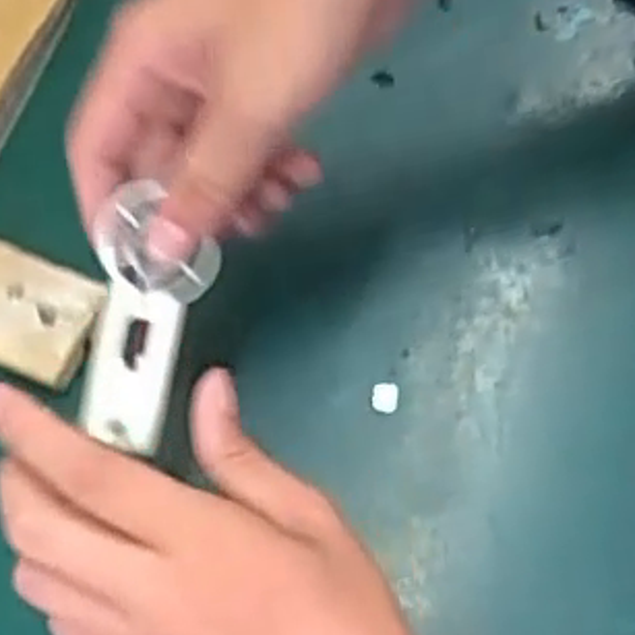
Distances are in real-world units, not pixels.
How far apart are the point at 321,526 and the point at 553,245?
0.178 metres

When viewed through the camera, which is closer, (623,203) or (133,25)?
(133,25)

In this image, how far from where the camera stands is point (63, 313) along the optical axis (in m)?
0.497

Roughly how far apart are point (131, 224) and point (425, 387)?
0.140 meters

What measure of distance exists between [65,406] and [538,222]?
218 mm

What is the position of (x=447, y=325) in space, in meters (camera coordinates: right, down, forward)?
(0.055, 0.004, 0.497)

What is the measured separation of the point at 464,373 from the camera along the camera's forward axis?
1.602 feet

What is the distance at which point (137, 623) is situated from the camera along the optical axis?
37.5 cm

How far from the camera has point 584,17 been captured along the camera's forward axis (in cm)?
55.9

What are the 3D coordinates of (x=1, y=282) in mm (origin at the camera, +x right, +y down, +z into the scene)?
(-135, -14, 511)

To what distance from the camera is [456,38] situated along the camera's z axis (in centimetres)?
56.6

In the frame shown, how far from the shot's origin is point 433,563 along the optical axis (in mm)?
456

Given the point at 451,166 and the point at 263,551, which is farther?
the point at 451,166

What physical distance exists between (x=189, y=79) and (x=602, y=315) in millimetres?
201

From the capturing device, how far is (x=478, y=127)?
0.565 m

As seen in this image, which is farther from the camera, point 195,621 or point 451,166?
point 451,166

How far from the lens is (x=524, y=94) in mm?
563

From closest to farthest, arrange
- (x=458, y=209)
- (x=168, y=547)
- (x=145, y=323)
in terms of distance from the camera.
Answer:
1. (x=168, y=547)
2. (x=145, y=323)
3. (x=458, y=209)

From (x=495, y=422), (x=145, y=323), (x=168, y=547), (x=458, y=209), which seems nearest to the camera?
(x=168, y=547)

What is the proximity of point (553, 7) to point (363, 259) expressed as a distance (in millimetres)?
150

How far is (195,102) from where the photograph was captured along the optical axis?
42.1 cm

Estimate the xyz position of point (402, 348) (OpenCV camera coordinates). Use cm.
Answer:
(3.6, 1.3, 49.5)

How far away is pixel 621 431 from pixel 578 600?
2.88 inches
